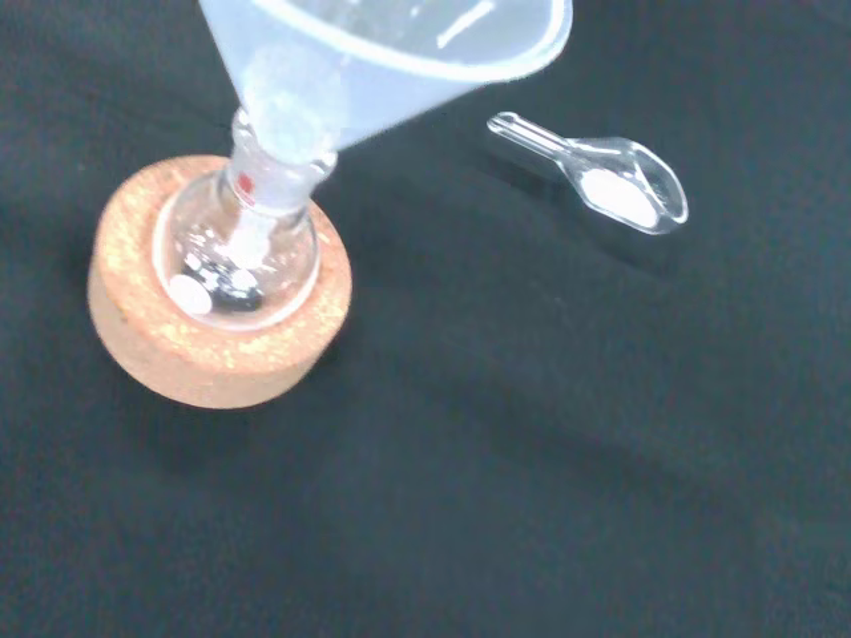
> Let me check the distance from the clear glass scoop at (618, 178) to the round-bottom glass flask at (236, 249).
8.6 in
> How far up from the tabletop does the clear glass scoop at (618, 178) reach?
0.9 in
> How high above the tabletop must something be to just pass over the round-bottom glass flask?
3.4 in
